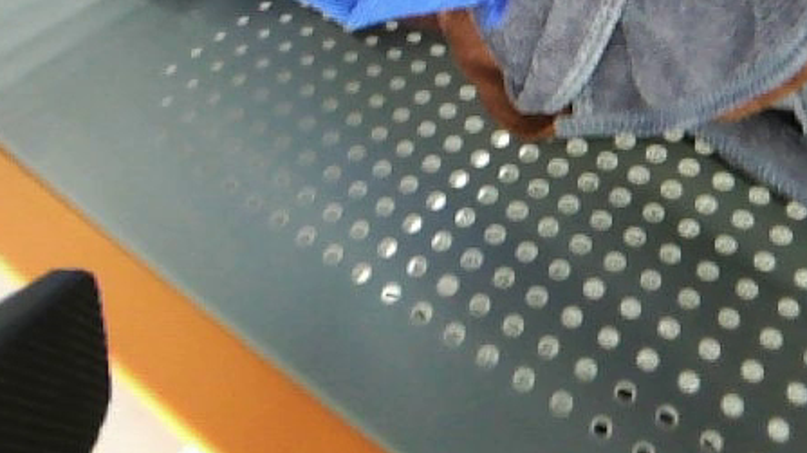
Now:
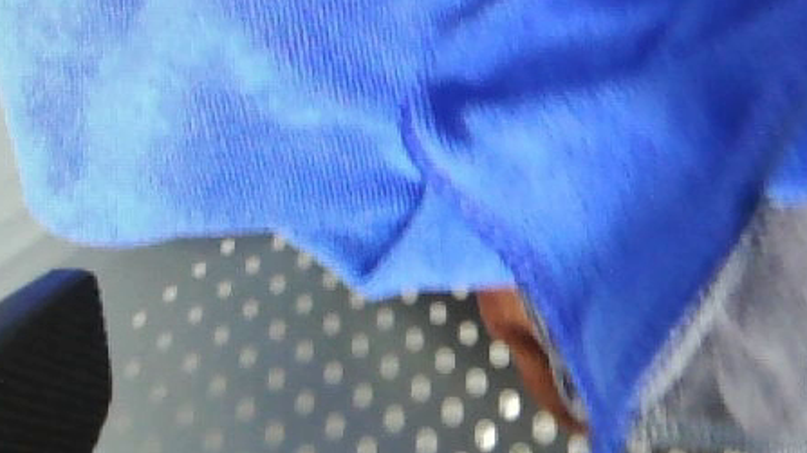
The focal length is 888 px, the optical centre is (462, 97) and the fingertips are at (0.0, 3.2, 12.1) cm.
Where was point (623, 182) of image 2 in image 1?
out of view
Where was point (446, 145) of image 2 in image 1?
out of view
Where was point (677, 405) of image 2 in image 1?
[603, 103]
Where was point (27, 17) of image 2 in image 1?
out of view
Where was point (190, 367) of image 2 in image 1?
[214, 101]
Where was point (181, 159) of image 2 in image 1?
out of view
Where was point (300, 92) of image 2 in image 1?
out of view
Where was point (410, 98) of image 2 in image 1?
out of view
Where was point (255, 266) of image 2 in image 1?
[266, 33]
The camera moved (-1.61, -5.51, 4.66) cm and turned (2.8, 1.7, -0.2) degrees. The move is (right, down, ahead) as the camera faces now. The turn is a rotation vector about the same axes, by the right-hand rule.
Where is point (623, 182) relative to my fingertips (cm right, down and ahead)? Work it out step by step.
In image 1: out of view, so can't triangulate
Depth ≈ 14.6 cm
Right of the camera = (x - centre x) * depth / focal length = (623 - 462) * 14.6 / 888 = 2.6 cm
Down from the camera = (y - centre y) * depth / focal length = (182 - 97) * 14.6 / 888 = 1.4 cm
Offset = (right, down, depth) - fingertips = (2.6, 1.4, 14.6) - (0.0, 3.2, 12.1) = (2.6, -1.8, 2.5) cm
Between the fingers? no
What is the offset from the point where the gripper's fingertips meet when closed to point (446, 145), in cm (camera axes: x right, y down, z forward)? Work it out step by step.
In image 1: out of view, so can't triangulate
Depth ≈ 16.0 cm
Right of the camera = (x - centre x) * depth / focal length = (446 - 462) * 16.0 / 888 = -0.3 cm
Down from the camera = (y - centre y) * depth / focal length = (145 - 97) * 16.0 / 888 = 0.9 cm
Offset = (right, down, depth) - fingertips = (-0.3, 0.9, 16.0) - (0.0, 3.2, 12.1) = (-0.3, -2.3, 3.9) cm
Between the fingers? no
